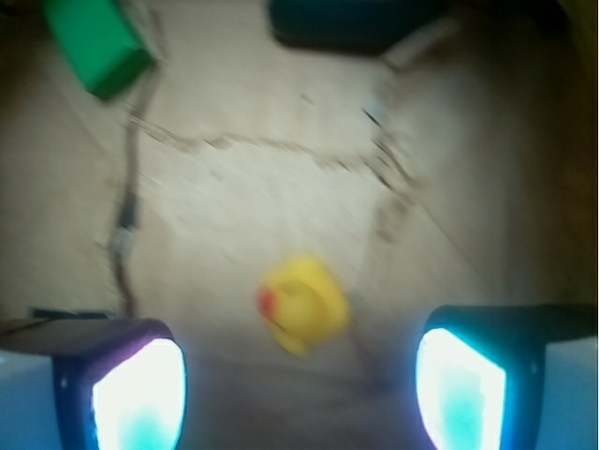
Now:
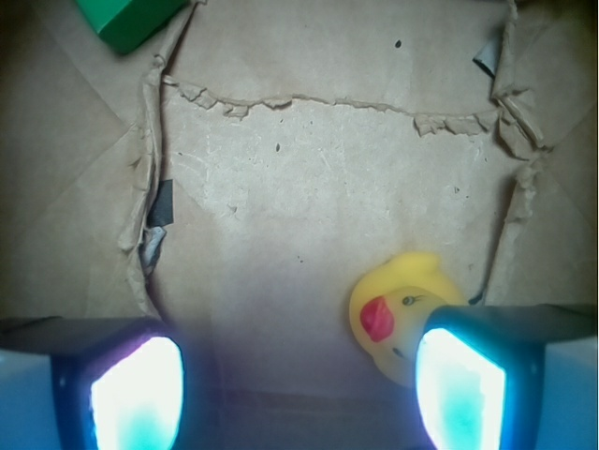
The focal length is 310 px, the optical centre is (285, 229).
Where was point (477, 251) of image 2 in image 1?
[358, 257]
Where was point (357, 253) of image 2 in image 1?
[271, 255]
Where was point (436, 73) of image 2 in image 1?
[336, 123]
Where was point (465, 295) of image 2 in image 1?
[343, 289]
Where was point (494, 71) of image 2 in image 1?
[380, 122]
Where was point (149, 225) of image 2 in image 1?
[120, 229]
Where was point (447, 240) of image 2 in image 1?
[336, 248]
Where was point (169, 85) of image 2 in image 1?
[139, 126]
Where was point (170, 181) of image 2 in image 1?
[137, 197]
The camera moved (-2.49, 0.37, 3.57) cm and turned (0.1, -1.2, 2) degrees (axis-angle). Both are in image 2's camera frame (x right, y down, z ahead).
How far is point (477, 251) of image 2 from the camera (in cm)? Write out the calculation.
Match in image 1: (358, 257)
Lens distortion: too large to triangulate
Estimated depth ≈ 9.1 cm
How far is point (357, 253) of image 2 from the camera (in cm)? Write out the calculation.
Match in image 1: (271, 255)
Lens distortion: small
With the camera's turn undone = (271, 255) rotated by (-0.1, 1.2, -2) degrees = (278, 256)
Parallax in x = 278 - 357 = -79 px
Pixels from centre = 278 - 285 = -7 px
Depth = (focal length · move right - pixels from centre · move ahead) / parallax = (310 · (-2.49) - (-7) · 3.57) / (-79) = (-771.9 - (-24.99)) / (-79) = -746.91 / (-79) = 9.5 cm
